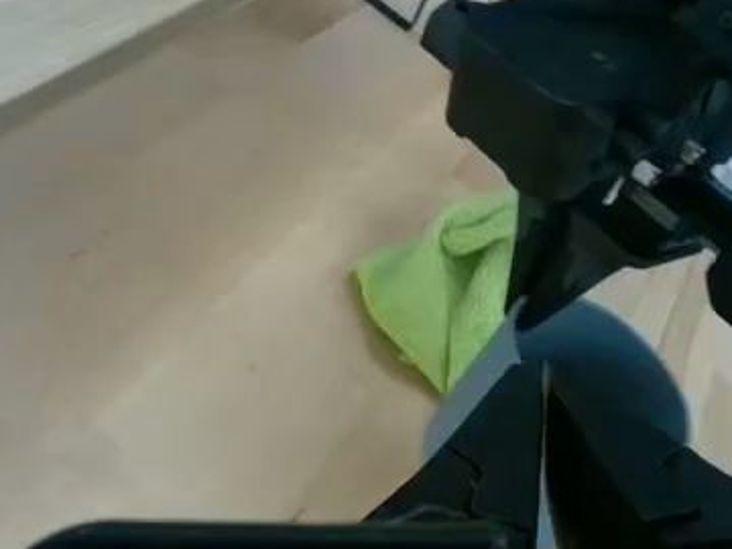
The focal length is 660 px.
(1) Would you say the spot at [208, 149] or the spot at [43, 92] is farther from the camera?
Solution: The farther one is the spot at [208, 149].
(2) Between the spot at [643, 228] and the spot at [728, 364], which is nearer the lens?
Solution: The spot at [643, 228], I think.
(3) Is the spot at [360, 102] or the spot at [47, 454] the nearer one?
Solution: The spot at [47, 454], it seems.
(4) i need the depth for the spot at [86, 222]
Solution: 35.8 cm, roughly.
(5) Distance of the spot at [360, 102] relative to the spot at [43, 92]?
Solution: I get 27.3 cm.
